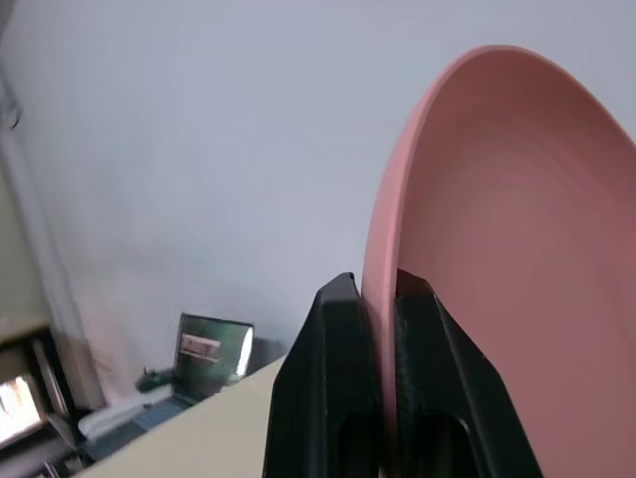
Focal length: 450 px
Are the camera and the pink plate at pixel column 537, row 317 separated by more than 8 centimetres? Answer yes or no. yes
The pink plate at pixel column 537, row 317 to the spot at column 473, row 303, how far? [centimetres] 3.4
What's the z-distance of the spot at column 427, row 328 from the camera? [centimetres] 6.9
How far apart, point to point, are the spot at column 570, row 100 and the spot at column 427, row 328? [centimetres] 13.4
Which is closer: the spot at column 618, row 134, the spot at column 349, row 308? spot at column 349, row 308
